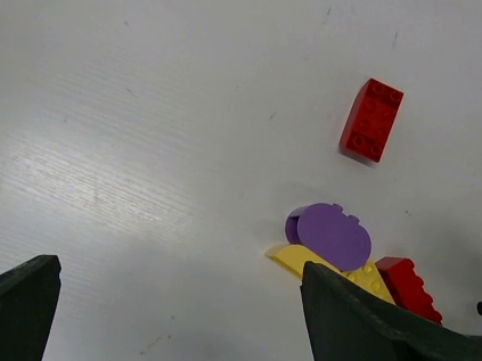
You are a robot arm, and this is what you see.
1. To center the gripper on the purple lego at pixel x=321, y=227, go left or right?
right
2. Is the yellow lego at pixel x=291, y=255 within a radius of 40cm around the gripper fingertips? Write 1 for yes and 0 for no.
1
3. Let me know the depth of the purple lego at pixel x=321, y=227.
around 34.1cm
